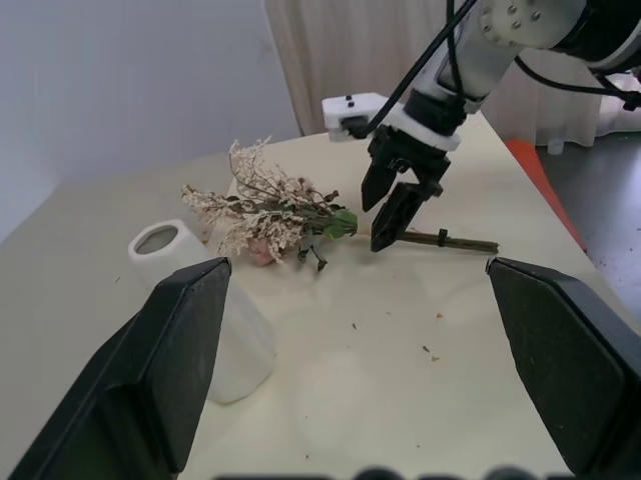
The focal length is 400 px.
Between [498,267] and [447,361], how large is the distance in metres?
0.210

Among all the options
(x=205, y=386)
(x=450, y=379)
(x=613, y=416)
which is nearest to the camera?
(x=613, y=416)

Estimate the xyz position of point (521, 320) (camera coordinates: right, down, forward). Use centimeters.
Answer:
(4.5, 1.8, 8.9)

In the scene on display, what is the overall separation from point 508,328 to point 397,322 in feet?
0.778

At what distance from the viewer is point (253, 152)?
45.8cm

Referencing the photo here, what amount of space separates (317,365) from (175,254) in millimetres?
141

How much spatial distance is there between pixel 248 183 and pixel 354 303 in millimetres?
176

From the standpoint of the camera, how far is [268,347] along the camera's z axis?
33.0 cm

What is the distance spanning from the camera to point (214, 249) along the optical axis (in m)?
0.476

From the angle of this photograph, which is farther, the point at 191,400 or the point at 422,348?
the point at 422,348

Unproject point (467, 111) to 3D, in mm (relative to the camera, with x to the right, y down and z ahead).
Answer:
(120, -108, 322)

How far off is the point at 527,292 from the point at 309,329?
273 mm

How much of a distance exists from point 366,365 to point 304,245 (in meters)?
0.167

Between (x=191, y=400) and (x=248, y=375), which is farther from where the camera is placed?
(x=248, y=375)

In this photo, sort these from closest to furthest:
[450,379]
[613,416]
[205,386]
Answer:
[613,416]
[205,386]
[450,379]

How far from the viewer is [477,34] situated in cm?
28.0

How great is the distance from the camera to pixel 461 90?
1.005 ft

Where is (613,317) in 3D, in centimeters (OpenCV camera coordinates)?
(5.1, 1.3, 6.8)

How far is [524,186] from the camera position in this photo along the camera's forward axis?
1.390 feet

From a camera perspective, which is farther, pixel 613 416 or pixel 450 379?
pixel 450 379

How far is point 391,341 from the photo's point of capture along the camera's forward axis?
316 millimetres

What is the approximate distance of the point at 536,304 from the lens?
3.23 inches

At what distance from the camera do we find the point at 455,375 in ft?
0.916
